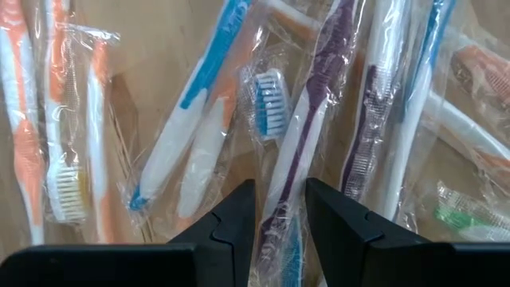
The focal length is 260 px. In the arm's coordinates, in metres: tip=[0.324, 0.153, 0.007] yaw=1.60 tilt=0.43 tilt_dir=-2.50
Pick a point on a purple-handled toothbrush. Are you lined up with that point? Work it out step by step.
Purple-handled toothbrush: pixel (307, 136)
Going straight down, the gripper lands at: (284, 187)
Gap right in the image ≈ 0.010 m
Gap up in the image ≈ 0.021 m
Image right, in the arm's axes = (cos(yaw), sin(yaw)) = (cos(1.60), sin(1.60)) = (-0.029, 1.000)
Image up, in the arm's axes = (-sin(yaw), cos(yaw)) = (-1.000, -0.029)
Move = gap right × image right + gap up × image up = 0.010 × (-0.029, 1.000) + 0.021 × (-1.000, -0.029) = (-0.021, 0.009) m
Target = tip + move = (0.324, 0.153) + (-0.021, 0.009) = (0.303, 0.162) m
Distance to move = √((-0.021)² + 0.009²) = 0.023 m
Lined up (within 0.02 m)? 0.023 ≥ 0.02, so no
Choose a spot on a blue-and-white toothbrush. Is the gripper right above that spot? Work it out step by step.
Blue-and-white toothbrush: pixel (187, 127)
Going straight down, the gripper lands at: (284, 187)
Gap right in the image ≈ -0.042 m
Gap up in the image ≈ 0.025 m
Image right, in the arm's axes = (cos(yaw), sin(yaw)) = (cos(1.60), sin(1.60)) = (-0.029, 1.000)
Image up, in the arm's axes = (-sin(yaw), cos(yaw)) = (-1.000, -0.029)
Move = gap right × image right + gap up × image up = -0.042 × (-0.029, 1.000) + 0.025 × (-1.000, -0.029) = (-0.024, -0.043) m
Target = tip + move = (0.324, 0.153) + (-0.024, -0.043) = (0.300, 0.110) m
Distance to move = √((-0.024)² + (-0.043)²) = 0.049 m
Lined up (within 0.02 m)? 0.049 ≥ 0.02, so no
